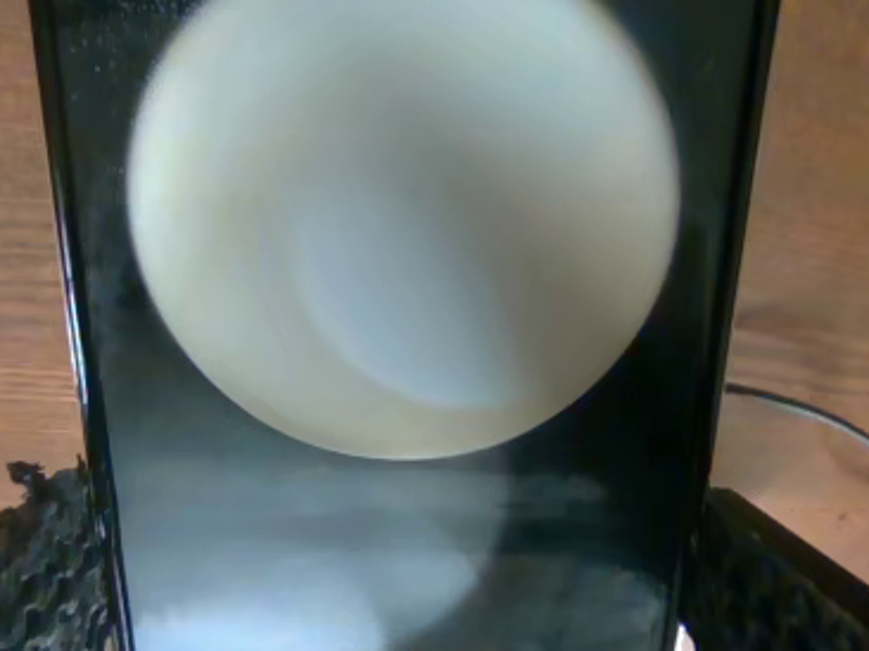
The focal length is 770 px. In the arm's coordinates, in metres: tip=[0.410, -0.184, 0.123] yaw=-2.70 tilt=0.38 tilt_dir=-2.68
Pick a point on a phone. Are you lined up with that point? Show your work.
Phone: at (487, 564)
Where the gripper would land: (404, 526)
Offset right in the image ≈ 0.007 m
Offset up in the image ≈ 0.000 m
Image right, in the arm's axes = (cos(yaw), sin(yaw)) = (cos(-2.70), sin(-2.70)) = (-0.904, -0.427)
Image up, in the arm's axes = (-sin(yaw), cos(yaw)) = (0.427, -0.904)
Move = offset right * image right + offset up * image up = 0.007 * (-0.904, -0.427) + 0.000 * (0.427, -0.904) = (-0.006, -0.003) m
Goal = tip + move = (0.410, -0.184) + (-0.006, -0.003) = (0.404, -0.187) m
Length of the move = sqrt((-0.006)^2 + (-0.003)^2) = 0.007 m
Lined up (within 0.02 m)? 0.007 < 0.02, so yes
